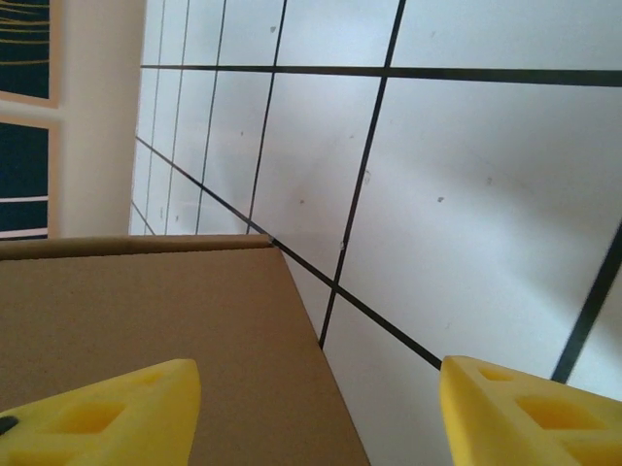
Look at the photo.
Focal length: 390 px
### Which of the spot at pixel (x=526, y=148) or the spot at pixel (x=170, y=62) is the shorter distance from the camera?
the spot at pixel (x=526, y=148)

### If I'm looking through this camera, how far away is the spot at pixel (x=62, y=55), in metres?
0.535 metres

### Along the camera's depth axis, how much farther is the spot at pixel (x=400, y=352) than the spot at pixel (x=577, y=151), in metres?
0.052 metres

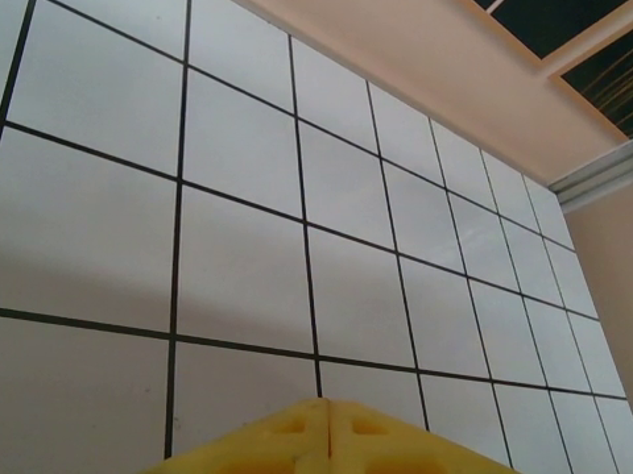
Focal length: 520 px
### Which of the spot at pixel (x=145, y=412) or the spot at pixel (x=141, y=84) is the shorter distance from the camera?
the spot at pixel (x=145, y=412)

### If I'm looking through this camera, how far away is the spot at pixel (x=587, y=217), in metres?
0.793 metres

### Along the camera's depth axis, how much farther is the spot at pixel (x=289, y=41) than the spot at pixel (x=288, y=194), in metres?
0.087 metres

